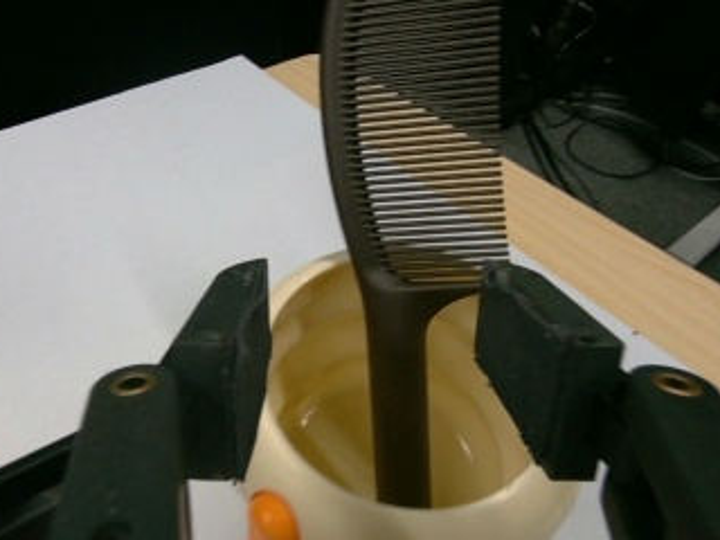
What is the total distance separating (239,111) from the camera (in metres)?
0.39

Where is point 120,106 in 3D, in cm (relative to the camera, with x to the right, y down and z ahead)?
(-19.6, -13.3, 38.8)

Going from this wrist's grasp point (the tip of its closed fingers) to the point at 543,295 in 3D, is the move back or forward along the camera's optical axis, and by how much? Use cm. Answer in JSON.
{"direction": "back", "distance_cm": 2.7}

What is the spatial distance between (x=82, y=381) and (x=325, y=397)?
121mm

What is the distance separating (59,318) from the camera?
9.90 inches

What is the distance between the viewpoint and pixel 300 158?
356 millimetres

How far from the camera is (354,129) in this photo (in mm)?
113

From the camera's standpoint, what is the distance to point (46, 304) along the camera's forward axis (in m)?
0.26

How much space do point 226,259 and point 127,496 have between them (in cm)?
24.9

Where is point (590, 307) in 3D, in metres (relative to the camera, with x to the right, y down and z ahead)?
(0.127, 0.021, 0.276)

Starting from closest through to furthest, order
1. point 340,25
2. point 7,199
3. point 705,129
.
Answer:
1. point 340,25
2. point 7,199
3. point 705,129

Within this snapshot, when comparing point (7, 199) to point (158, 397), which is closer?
point (158, 397)

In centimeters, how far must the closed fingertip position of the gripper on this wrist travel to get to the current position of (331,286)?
5.3

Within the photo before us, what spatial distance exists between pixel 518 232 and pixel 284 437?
0.866ft

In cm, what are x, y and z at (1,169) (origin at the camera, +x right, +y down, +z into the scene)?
(-25.2, -7.0, 32.8)

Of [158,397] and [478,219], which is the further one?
[478,219]

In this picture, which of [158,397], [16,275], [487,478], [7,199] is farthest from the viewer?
[7,199]

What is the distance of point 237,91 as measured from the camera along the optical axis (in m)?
0.41

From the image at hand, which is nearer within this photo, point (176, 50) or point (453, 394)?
point (453, 394)

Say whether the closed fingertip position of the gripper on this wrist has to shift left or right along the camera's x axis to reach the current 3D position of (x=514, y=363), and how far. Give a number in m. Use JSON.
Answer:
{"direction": "right", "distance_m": 0.023}

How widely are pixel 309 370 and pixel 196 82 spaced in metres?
0.33

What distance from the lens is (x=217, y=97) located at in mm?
405

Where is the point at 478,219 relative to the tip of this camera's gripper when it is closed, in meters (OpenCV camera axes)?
(0.026, -0.019, 0.009)

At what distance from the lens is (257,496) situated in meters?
0.11

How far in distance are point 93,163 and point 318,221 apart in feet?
0.57

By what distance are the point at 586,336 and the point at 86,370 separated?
23.4 centimetres

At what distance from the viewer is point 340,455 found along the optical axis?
20.2cm
